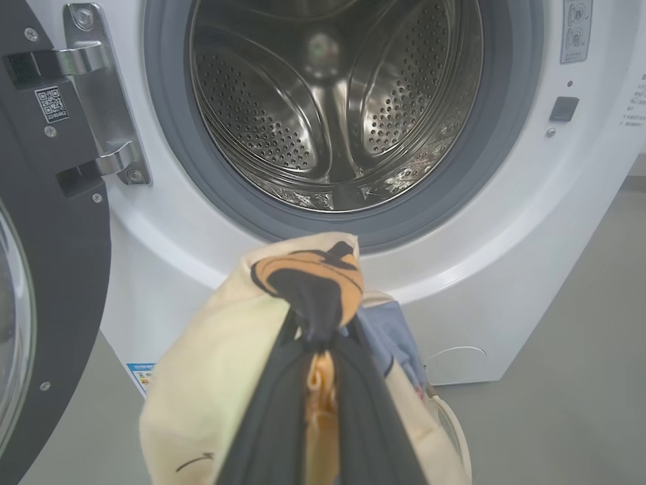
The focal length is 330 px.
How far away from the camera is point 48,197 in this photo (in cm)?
20.7

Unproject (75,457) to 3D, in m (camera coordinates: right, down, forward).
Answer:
(-0.344, 0.298, 0.450)

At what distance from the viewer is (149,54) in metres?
0.236

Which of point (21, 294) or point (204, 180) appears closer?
point (21, 294)

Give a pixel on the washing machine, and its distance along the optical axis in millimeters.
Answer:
(505, 236), 359 millimeters

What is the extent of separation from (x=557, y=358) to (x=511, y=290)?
314 millimetres

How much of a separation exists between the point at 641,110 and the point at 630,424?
0.504 metres

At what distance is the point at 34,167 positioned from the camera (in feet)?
0.645

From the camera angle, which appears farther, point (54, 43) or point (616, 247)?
point (616, 247)

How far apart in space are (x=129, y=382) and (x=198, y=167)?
0.437 meters

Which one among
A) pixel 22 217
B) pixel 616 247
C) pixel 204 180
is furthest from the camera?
pixel 616 247

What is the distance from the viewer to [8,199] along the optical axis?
18.5cm

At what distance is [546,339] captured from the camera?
24.87 inches

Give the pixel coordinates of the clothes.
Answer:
(216, 364)

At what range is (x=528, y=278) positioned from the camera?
0.396m

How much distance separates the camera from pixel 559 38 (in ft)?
0.821

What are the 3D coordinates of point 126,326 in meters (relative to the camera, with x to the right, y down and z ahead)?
(-0.228, 0.097, 0.384)

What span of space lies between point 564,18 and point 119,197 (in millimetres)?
397

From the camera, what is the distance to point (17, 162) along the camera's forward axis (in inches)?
7.33
